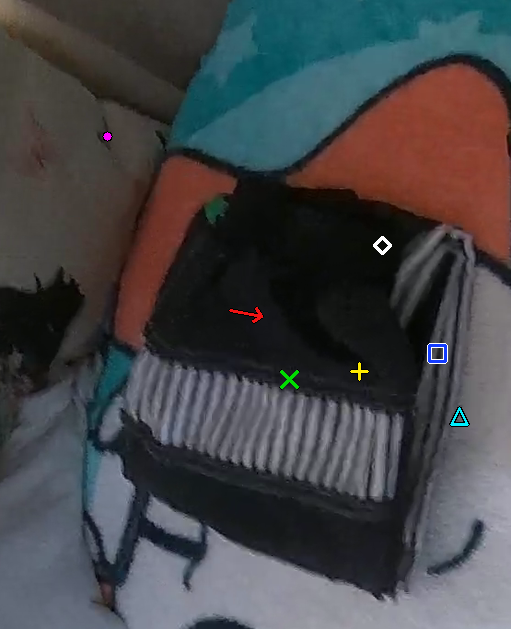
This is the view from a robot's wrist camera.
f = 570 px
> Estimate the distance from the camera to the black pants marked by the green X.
About 0.23 metres.
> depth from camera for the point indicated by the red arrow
About 0.23 metres.
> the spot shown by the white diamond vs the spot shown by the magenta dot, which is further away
The spot shown by the magenta dot.
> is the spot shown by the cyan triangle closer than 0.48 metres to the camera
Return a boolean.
True
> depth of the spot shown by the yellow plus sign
About 0.21 metres.
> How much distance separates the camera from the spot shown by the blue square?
About 0.23 metres.
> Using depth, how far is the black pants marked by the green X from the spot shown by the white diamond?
About 0.07 metres.
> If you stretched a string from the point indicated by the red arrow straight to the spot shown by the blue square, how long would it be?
About 0.08 metres.
